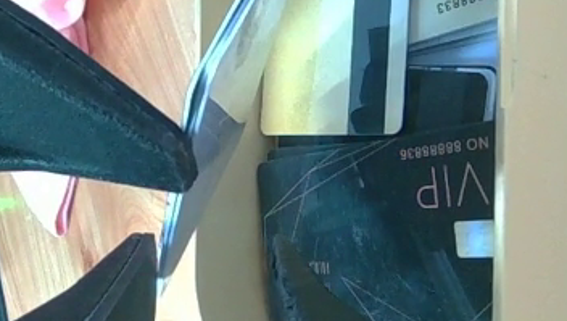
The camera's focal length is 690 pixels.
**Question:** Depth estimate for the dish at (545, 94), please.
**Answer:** 14.2 centimetres

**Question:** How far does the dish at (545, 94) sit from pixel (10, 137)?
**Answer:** 10.2 centimetres

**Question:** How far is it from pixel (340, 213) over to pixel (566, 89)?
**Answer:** 6.8 centimetres

